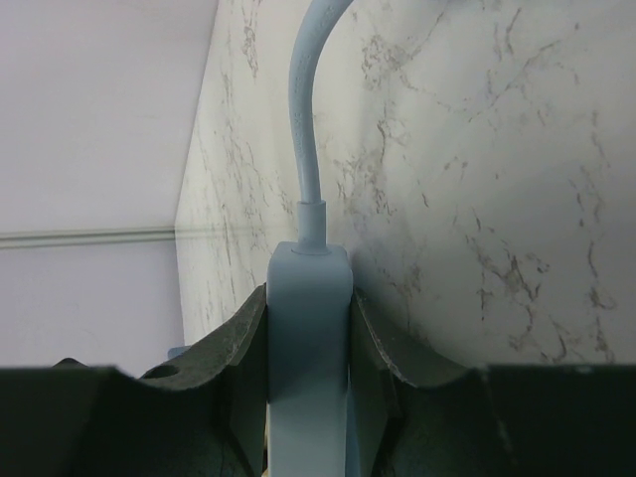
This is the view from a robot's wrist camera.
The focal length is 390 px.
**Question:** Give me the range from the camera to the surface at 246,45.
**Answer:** 11.1 in.

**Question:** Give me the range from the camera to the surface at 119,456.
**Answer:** 1.4 in.

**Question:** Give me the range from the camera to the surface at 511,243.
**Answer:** 3.6 in.

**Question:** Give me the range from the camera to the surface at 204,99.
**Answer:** 18.1 in.

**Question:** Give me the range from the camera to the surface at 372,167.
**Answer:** 5.6 in.

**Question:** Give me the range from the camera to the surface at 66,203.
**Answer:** 28.3 in.

